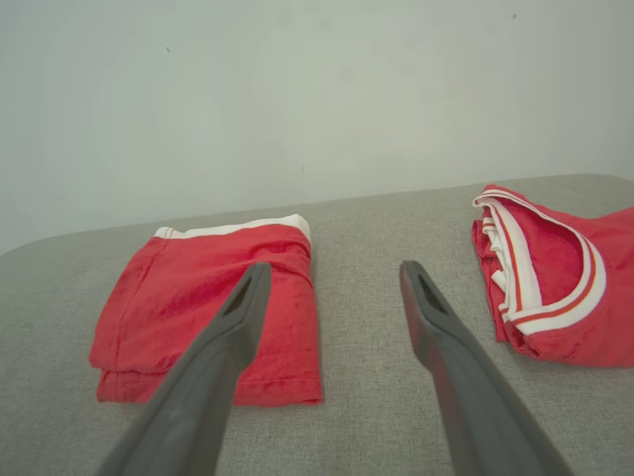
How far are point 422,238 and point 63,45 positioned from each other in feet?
2.372

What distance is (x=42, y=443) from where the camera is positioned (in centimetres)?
22.9

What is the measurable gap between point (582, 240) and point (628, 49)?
0.501m

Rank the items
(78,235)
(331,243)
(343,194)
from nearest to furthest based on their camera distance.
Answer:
1. (331,243)
2. (78,235)
3. (343,194)

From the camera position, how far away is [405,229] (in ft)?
1.181

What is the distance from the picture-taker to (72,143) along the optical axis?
2.335ft

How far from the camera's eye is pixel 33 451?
22.5cm

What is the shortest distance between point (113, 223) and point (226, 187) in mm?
311

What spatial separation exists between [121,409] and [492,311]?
0.938ft

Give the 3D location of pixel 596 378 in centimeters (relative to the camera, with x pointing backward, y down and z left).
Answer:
(-17.7, 8.8, -17.5)

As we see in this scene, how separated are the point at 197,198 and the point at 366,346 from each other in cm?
60.6

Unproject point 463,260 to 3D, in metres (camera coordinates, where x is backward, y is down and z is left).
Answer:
(-0.292, 0.021, -0.138)

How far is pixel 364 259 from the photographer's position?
12.69 inches

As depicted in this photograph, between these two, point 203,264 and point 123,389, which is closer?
point 123,389

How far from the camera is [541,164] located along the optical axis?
0.589 metres

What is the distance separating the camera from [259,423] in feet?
0.672

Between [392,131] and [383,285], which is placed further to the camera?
[392,131]

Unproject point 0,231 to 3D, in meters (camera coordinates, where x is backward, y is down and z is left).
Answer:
(-0.857, -0.017, 0.804)

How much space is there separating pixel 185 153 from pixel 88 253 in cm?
29.5

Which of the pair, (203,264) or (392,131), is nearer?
(203,264)

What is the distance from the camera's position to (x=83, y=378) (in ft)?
0.876

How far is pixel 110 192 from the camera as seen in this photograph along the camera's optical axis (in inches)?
29.75

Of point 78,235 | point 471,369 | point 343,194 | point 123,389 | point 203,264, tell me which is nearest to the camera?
point 471,369
